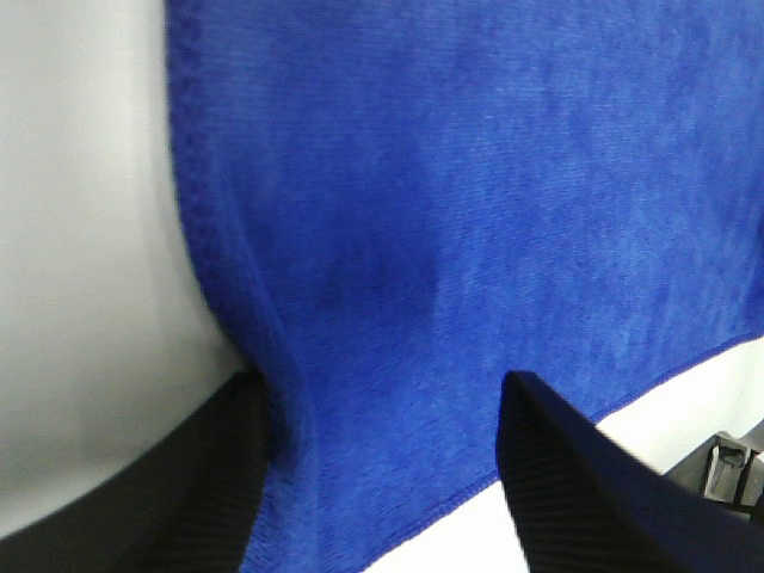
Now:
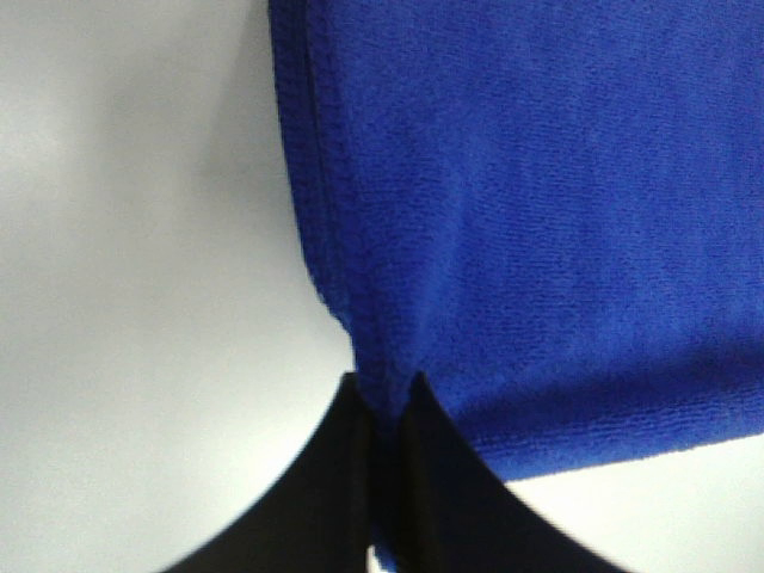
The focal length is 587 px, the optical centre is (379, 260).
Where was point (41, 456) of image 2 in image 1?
out of view
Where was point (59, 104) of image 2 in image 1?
out of view
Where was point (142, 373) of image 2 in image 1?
out of view
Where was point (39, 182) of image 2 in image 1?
out of view
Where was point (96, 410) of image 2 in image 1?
out of view
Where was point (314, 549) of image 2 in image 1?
on the gripper
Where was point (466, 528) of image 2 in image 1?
on the gripper
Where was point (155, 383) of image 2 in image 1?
out of view
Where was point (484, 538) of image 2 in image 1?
on the gripper
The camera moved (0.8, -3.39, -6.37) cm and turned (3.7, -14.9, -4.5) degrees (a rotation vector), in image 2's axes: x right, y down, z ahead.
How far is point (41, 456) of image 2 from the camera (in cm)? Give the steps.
Same point in image 1: out of view, so can't triangulate
Depth by eye ≈ 13.8 cm
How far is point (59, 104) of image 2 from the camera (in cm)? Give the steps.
Same point in image 1: out of view, so can't triangulate
Depth by eye ≈ 12.0 cm
